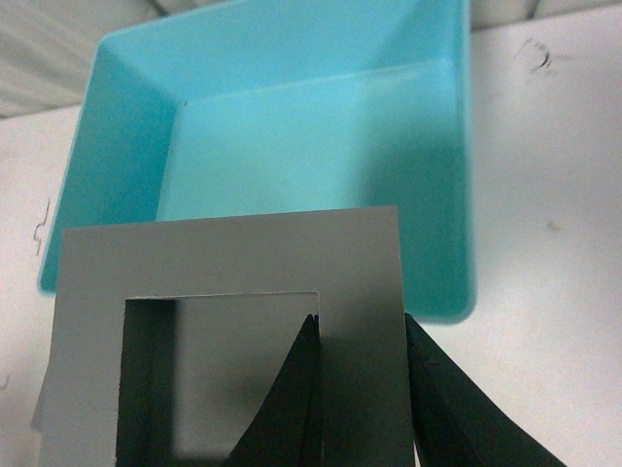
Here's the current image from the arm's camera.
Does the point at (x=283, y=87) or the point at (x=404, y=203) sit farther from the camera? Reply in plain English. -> That would be the point at (x=283, y=87).
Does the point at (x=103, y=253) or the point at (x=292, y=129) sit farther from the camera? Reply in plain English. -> That would be the point at (x=292, y=129).
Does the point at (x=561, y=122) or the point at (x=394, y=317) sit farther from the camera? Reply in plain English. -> That would be the point at (x=561, y=122).
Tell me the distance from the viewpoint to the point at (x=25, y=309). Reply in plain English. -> The camera is 18.0 inches from the point at (x=25, y=309).
